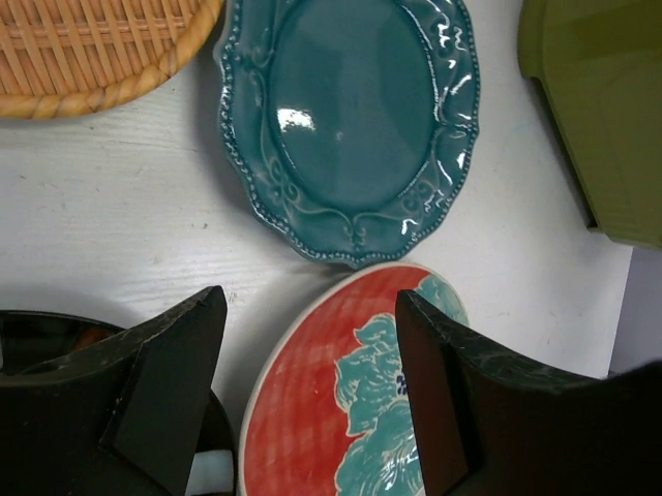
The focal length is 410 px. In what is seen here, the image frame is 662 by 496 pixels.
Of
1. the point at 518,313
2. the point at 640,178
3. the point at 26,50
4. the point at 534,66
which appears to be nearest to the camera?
the point at 26,50

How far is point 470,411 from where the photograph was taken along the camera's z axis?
7.2 cm

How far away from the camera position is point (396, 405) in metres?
0.327

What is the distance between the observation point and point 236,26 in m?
0.186

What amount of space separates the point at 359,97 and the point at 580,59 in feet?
0.647

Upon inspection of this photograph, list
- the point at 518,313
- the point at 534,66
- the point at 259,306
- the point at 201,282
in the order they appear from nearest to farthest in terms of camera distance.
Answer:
the point at 201,282 → the point at 259,306 → the point at 534,66 → the point at 518,313

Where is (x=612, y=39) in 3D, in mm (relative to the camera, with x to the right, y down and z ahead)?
(211, -155, 293)

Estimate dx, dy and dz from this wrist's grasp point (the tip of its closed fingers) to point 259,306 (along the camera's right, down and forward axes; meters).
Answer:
(-0.033, 0.016, 0.098)

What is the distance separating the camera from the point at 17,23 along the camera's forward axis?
0.149 meters

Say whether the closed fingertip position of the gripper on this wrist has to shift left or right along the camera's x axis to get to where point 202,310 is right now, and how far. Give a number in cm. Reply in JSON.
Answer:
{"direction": "left", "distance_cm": 3.1}

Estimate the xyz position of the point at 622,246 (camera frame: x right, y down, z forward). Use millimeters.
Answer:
(434, -8, 583)

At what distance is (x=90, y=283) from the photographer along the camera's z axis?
191mm

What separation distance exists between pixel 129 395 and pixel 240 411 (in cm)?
19.0

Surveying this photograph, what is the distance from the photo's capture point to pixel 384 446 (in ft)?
1.065

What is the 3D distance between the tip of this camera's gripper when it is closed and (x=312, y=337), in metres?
0.110

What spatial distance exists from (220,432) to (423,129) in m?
0.237

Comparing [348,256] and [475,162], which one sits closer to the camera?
[348,256]

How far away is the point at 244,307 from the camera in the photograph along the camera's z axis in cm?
24.1

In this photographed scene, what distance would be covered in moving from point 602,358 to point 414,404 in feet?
2.140

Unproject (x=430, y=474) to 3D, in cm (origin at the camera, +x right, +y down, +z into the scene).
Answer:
(2.7, 5.5, 9.9)

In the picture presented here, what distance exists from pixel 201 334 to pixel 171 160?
114mm

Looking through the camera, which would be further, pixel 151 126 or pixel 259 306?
pixel 259 306

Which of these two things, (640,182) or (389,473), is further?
(640,182)

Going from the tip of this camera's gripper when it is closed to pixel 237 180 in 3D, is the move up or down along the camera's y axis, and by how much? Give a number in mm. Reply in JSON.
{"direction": "up", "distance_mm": 56}

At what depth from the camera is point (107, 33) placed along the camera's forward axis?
0.165 metres

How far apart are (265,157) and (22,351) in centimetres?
13.8

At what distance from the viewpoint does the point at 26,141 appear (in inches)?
6.59
